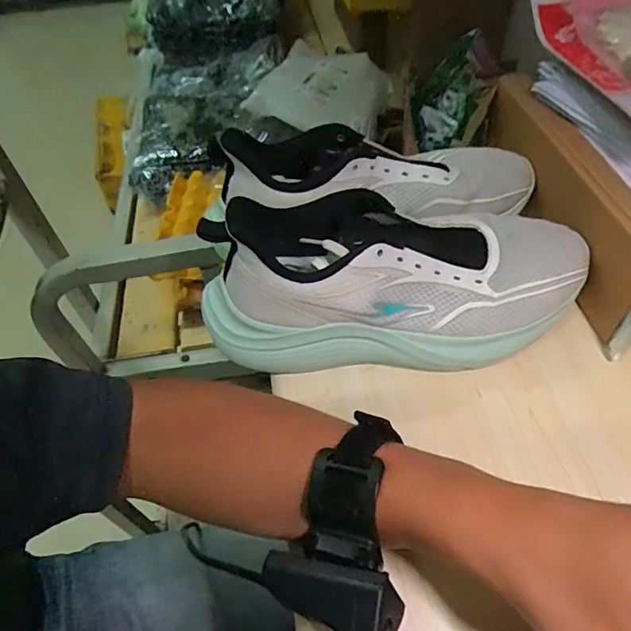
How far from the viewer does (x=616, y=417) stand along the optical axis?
33.6 cm

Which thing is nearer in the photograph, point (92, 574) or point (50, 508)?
point (50, 508)

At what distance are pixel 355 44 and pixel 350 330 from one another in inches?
43.84

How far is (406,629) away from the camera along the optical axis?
0.257 meters

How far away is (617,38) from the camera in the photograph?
1.311ft

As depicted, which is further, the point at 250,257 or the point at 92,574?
the point at 92,574

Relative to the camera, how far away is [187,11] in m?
1.441

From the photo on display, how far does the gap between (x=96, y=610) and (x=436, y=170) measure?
0.484 meters

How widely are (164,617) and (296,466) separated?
305 mm

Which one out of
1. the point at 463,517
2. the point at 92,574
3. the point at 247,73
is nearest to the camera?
the point at 463,517

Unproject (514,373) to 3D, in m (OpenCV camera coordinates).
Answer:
(0.144, 0.042, 0.346)

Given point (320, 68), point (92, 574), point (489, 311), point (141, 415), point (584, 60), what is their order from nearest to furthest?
point (141, 415), point (489, 311), point (584, 60), point (92, 574), point (320, 68)

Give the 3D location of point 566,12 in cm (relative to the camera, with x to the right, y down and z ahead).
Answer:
(22.9, -27.7, 43.6)

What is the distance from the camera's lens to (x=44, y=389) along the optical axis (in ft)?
0.988

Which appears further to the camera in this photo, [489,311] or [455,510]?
[489,311]

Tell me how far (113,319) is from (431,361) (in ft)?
2.206

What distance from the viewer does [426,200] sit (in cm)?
38.8

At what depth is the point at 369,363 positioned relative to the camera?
36.0 centimetres

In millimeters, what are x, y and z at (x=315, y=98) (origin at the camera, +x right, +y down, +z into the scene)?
(1, -449, 990)

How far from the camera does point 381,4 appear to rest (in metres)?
1.082

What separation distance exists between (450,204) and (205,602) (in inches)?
16.96

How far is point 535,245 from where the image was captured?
35.2cm

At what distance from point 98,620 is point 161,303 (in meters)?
0.494
